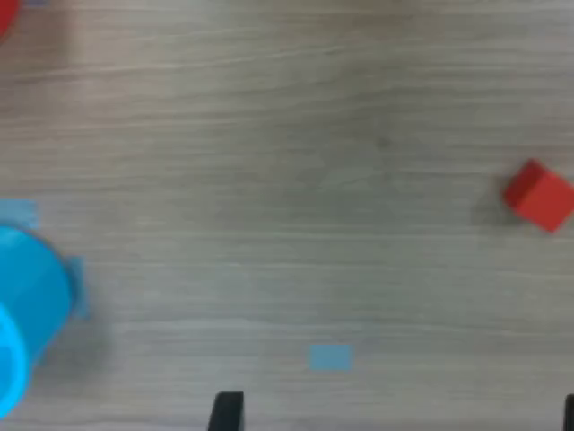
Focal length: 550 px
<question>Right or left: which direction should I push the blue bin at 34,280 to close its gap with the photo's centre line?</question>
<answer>right</answer>
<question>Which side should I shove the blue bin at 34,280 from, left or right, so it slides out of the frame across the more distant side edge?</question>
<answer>left</answer>
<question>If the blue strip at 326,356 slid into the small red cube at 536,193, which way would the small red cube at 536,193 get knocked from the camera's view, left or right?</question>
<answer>right</answer>
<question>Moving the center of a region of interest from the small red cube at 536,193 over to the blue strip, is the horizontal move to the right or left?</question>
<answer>left</answer>
